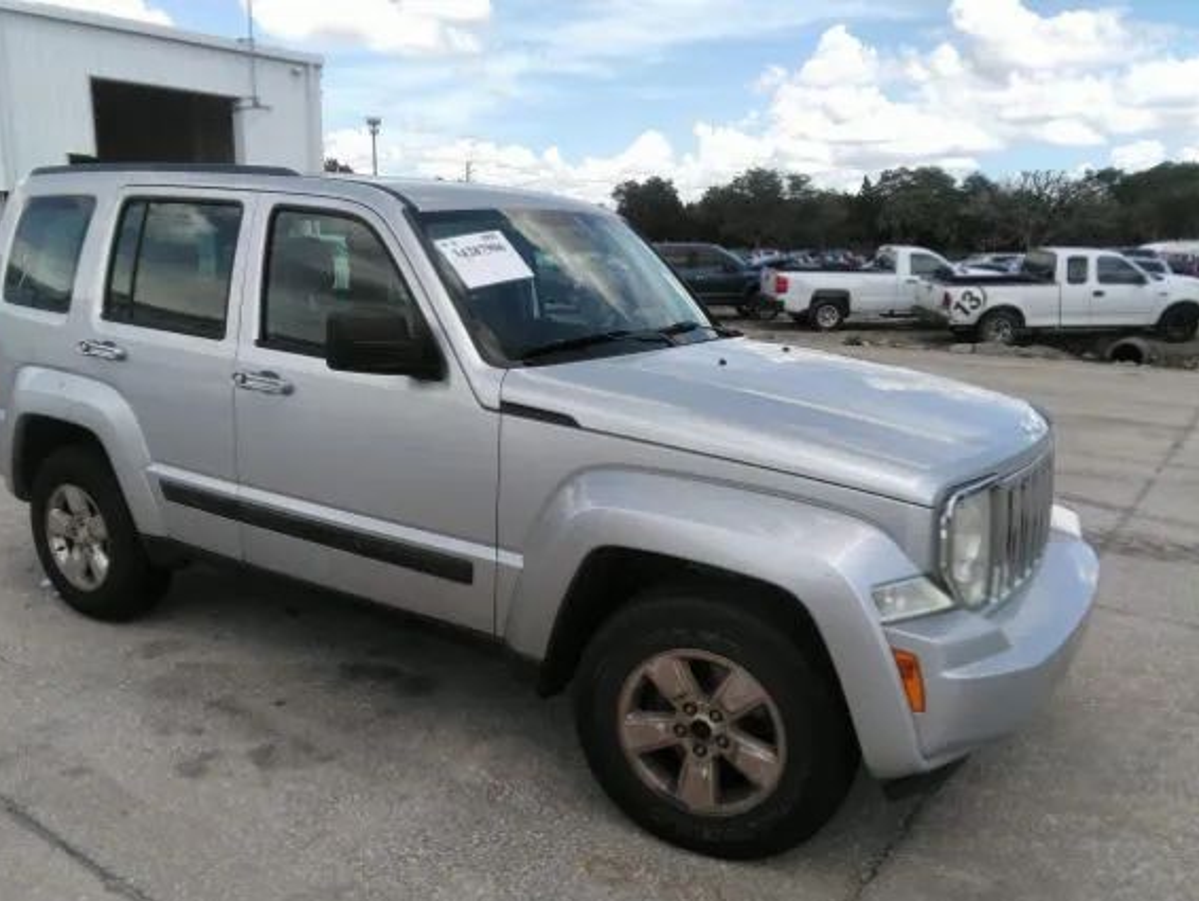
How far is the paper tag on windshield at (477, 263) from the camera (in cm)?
358.0
